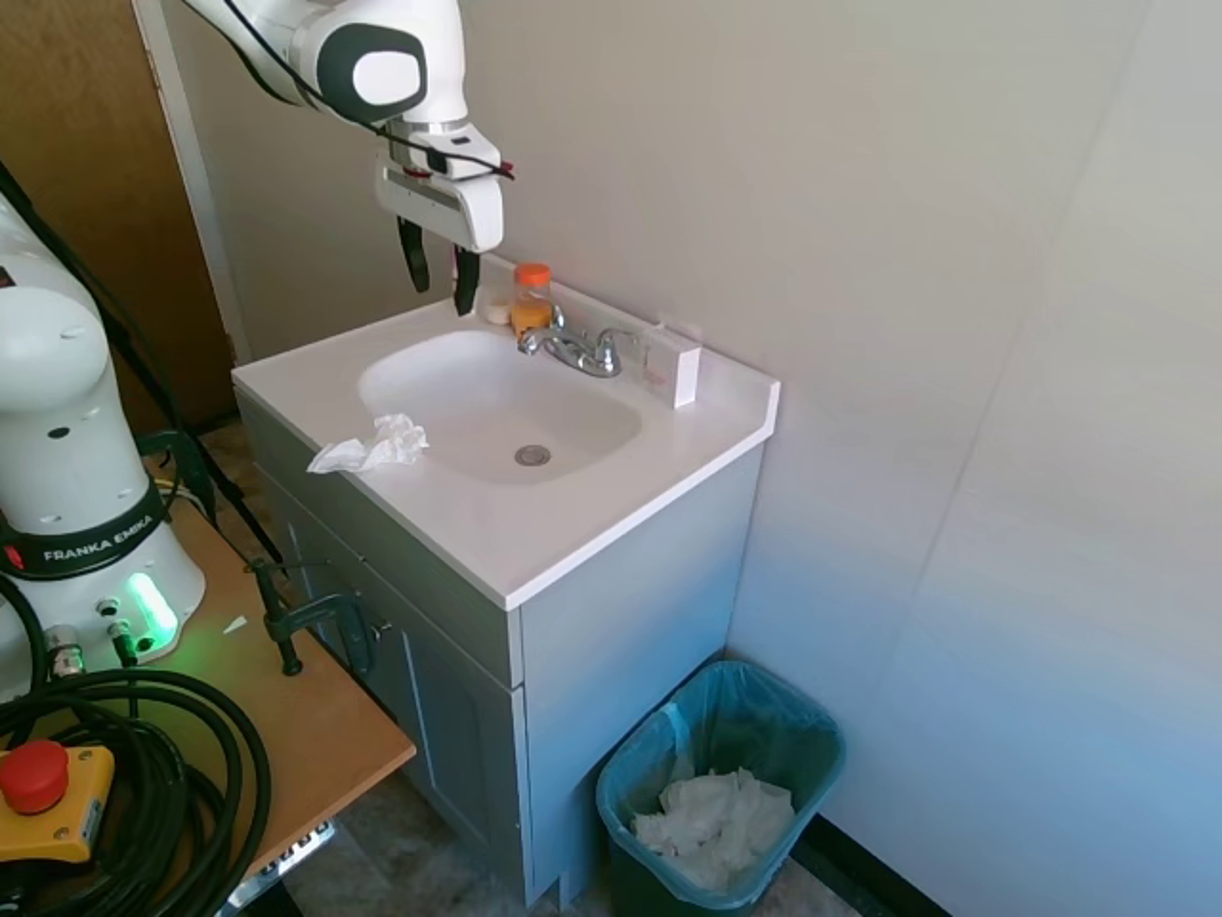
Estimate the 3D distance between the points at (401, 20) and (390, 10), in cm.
1.2
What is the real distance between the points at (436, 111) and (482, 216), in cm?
11.1
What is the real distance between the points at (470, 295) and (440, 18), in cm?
28.7
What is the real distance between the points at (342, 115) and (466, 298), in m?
0.24
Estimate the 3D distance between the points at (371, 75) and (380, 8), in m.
0.06
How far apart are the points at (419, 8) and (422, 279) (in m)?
0.32
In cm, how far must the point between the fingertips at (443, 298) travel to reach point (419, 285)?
4.2
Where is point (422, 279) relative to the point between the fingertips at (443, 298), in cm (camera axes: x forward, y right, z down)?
1.4, -3.0, -2.7
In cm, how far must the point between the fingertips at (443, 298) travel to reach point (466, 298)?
5.3
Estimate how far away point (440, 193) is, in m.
0.82
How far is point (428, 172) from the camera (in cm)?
81.4
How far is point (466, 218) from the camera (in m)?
0.80
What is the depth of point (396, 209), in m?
0.89
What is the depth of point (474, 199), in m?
0.79
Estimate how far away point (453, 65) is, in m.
0.76
